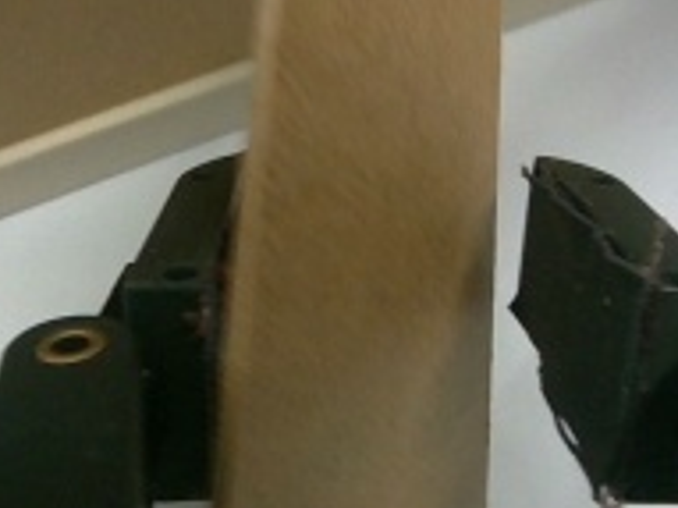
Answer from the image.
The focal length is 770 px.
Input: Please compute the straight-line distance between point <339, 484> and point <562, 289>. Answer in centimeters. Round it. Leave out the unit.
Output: 3
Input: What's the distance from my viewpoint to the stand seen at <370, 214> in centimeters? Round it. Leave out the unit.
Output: 8
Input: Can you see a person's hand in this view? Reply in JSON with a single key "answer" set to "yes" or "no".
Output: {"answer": "no"}
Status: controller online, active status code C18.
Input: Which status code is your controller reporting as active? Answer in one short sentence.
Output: The active status code is C18.
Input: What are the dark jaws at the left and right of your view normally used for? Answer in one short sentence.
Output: They are normally used for gripping and holding objects.
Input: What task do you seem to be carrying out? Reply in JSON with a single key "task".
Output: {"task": "grasping or handling a long brown board-like object"}
